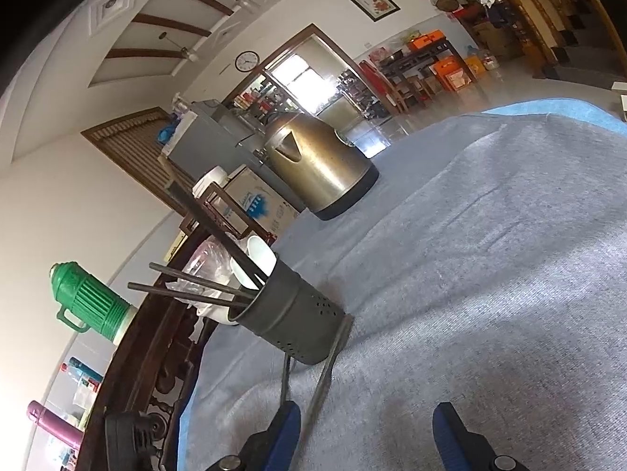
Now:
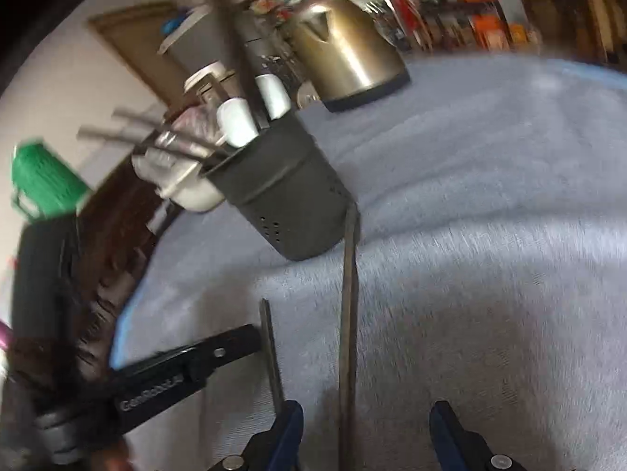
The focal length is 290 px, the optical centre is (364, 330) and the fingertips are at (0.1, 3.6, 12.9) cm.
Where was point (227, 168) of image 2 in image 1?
[246, 315]
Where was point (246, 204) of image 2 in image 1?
[265, 334]
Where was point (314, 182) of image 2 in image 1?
[306, 312]
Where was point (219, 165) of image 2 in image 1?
[240, 314]
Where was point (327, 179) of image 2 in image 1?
[316, 305]
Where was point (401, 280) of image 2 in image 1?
[376, 370]
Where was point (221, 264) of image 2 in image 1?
[261, 368]
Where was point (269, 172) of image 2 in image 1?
[275, 314]
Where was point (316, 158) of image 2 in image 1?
[305, 291]
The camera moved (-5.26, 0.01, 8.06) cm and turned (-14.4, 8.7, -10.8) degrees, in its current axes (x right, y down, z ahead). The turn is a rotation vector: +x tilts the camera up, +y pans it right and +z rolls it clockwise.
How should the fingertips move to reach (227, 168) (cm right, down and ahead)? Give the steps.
In image 1: (246, 315)
Lens distortion: too large to triangulate
Depth ≈ 14.0 cm
Right of the camera ≈ -8.2 cm
Down from the camera ≈ -9.7 cm
From the fingertips = (right, down, depth) - fingertips = (-8.2, -9.7, 14.0) - (0.1, 3.6, 12.9) = (-8.3, -13.3, 1.1) cm
Between the fingers? no
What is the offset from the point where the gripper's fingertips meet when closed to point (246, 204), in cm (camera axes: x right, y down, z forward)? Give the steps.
In image 1: (265, 334)
Lens distortion: too large to triangulate
Depth ≈ 16.6 cm
Right of the camera ≈ -7.7 cm
Down from the camera ≈ -8.2 cm
From the fingertips = (right, down, depth) - fingertips = (-7.7, -8.2, 16.6) - (0.1, 3.6, 12.9) = (-7.8, -11.8, 3.7) cm
Between the fingers? no
